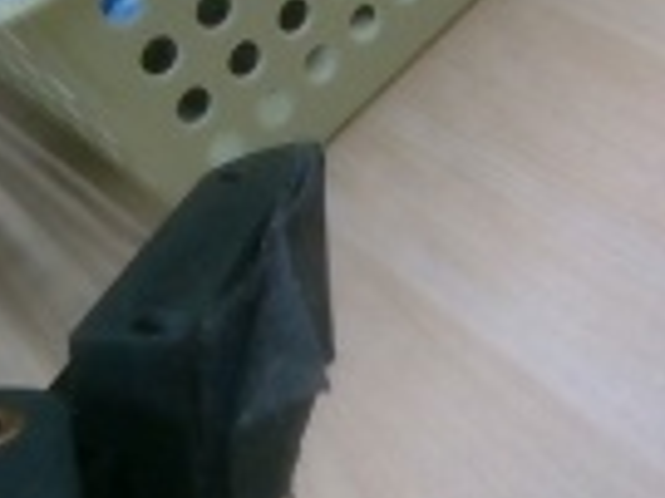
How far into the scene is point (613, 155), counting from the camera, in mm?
Roughly 231 mm.

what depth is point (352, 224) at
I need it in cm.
Close to 25.0 cm.

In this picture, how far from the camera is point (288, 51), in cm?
24.2 cm.

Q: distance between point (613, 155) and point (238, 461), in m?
Straight line: 0.169 m.

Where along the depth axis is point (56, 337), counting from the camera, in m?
0.267 m.

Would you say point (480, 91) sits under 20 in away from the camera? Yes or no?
yes

